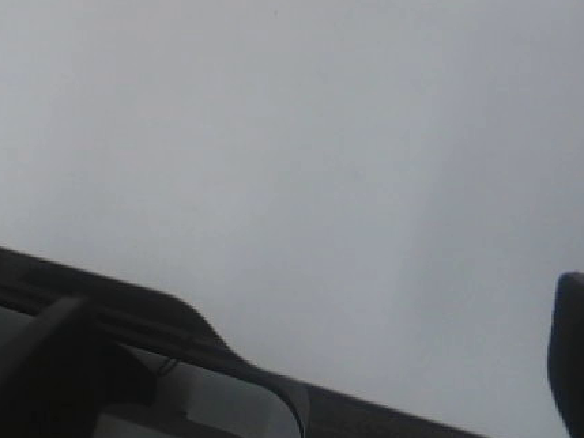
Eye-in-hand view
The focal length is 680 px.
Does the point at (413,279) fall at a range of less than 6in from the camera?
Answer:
no
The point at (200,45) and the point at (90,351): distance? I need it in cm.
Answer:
27.7
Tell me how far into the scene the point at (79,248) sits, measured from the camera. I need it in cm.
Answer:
38.0
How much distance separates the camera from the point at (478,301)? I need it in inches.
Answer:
13.9
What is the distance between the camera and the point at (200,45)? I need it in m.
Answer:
0.369
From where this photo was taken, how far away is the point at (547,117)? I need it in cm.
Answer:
34.7
